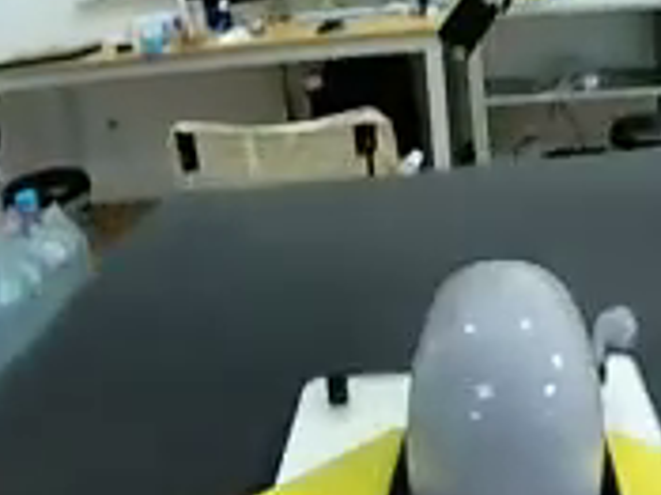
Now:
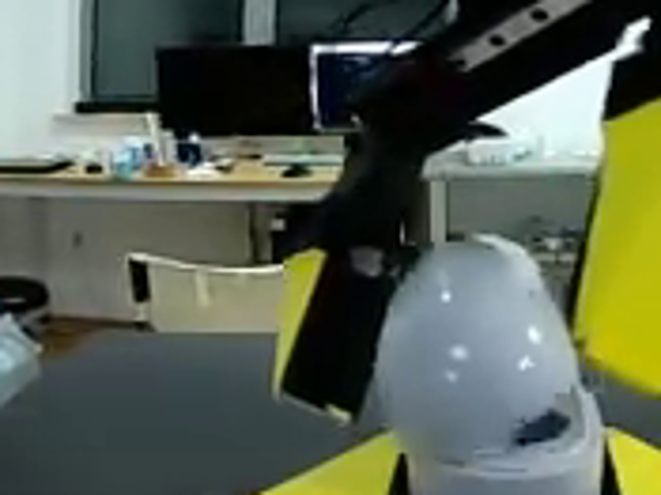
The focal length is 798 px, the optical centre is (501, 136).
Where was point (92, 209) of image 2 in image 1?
[125, 92]
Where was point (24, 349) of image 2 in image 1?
[75, 237]
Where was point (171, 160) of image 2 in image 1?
[202, 29]
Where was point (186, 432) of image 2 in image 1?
[290, 282]
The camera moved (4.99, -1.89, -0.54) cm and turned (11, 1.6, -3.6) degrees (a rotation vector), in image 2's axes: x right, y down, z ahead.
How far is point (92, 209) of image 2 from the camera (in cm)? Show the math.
Match in image 1: (125, 92)
Lens distortion: too large to triangulate
Depth ≈ 267.3 cm
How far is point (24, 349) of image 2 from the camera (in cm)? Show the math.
Match in image 1: (75, 237)
Lens distortion: too large to triangulate
Depth ≈ 158.7 cm
